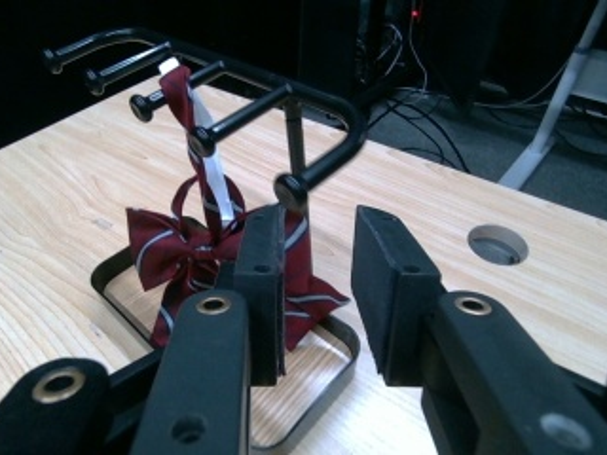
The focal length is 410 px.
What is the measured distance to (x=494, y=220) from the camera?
1.275 ft

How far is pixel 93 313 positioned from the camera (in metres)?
0.321

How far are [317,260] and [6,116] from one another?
100.7 centimetres

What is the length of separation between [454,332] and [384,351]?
0.066 feet

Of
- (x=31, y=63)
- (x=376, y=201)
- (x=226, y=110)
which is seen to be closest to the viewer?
(x=376, y=201)

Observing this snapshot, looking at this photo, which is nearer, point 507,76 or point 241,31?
point 241,31

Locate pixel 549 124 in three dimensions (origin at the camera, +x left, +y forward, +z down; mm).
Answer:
(-831, 1425, -350)

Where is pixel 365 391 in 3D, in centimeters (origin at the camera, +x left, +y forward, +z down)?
(-4.0, 27.4, 10.8)

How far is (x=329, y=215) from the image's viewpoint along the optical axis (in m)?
0.398

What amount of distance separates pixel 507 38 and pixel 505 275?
171.9 cm

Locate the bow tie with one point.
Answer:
(198,251)

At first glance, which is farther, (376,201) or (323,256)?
(376,201)

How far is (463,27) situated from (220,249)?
5.042 feet

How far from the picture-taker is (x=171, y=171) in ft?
1.493

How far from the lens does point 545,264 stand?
34.9 centimetres

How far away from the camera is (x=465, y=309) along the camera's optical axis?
70mm

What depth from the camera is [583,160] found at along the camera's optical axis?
150.6 centimetres

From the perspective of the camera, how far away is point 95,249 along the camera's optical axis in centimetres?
37.1
